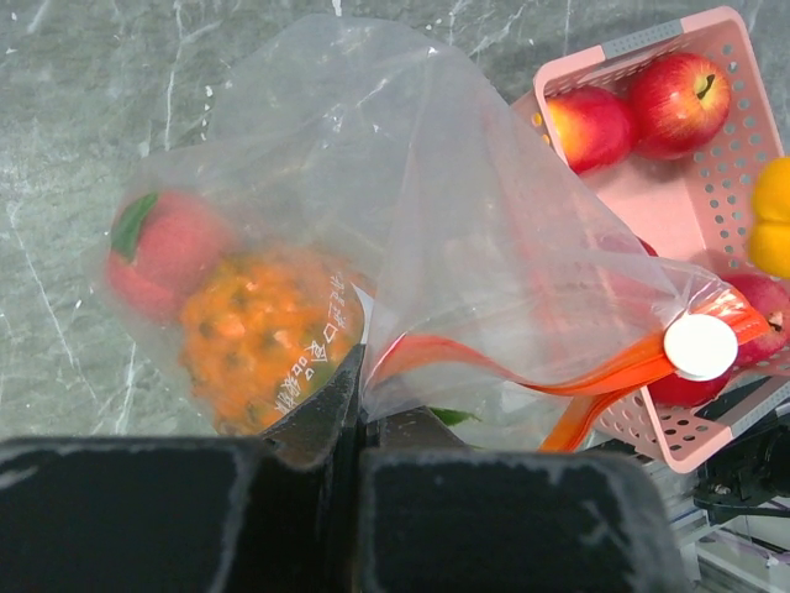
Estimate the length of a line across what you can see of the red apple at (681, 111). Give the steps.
Actual size ≈ 7.6 cm
Opposite edges: (673, 55), (688, 154)
Apparent size = √((688 - 673)² + (154 - 55)²) = 100 px
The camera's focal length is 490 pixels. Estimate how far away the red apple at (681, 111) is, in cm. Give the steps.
Depth = focal length × actual size / apparent size = 490 × 7.6 / 100 = 37.2 cm
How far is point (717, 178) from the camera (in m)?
0.42
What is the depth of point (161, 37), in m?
0.30
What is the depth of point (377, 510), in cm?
3.2
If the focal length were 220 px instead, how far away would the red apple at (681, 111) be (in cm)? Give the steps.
Depth = focal length × actual size / apparent size = 220 × 7.6 / 100 = 16.7 cm
